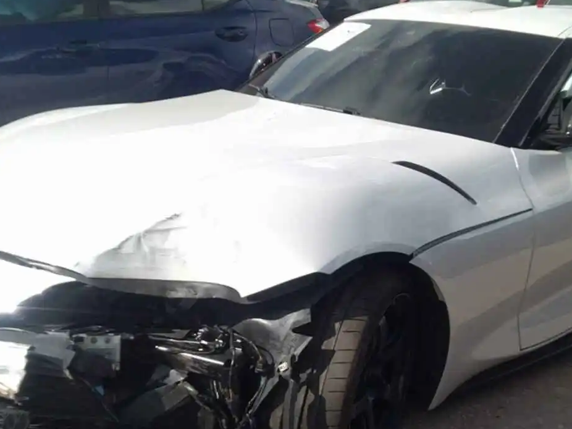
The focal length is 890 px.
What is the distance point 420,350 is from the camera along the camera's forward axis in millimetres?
3025

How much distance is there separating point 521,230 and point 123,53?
320 cm

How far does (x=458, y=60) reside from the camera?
12.1ft

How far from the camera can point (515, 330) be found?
3.23 metres

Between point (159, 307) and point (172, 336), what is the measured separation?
0.13m

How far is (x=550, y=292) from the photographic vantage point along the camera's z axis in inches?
131

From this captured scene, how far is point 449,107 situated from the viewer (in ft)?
11.4

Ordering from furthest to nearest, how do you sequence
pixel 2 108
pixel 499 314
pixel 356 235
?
pixel 2 108
pixel 499 314
pixel 356 235

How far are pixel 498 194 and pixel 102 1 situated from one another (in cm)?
332

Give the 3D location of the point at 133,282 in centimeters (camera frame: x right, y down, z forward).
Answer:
(-43, 19, 253)

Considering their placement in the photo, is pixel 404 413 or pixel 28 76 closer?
pixel 404 413

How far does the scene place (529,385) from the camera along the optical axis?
3602 mm

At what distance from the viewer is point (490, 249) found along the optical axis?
2992 mm

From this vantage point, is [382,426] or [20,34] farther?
[20,34]

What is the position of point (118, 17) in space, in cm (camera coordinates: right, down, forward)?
(-101, -119, 561)

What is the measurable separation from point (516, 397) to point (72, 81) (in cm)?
322

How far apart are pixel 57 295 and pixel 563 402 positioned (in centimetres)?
206

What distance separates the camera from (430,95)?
357 cm

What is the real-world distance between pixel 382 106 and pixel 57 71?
96.4 inches

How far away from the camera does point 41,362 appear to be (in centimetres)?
238

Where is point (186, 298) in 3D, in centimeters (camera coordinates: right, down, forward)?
(-29, 24, 259)

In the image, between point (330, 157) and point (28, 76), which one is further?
point (28, 76)

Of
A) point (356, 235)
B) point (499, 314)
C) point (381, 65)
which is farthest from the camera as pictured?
point (381, 65)
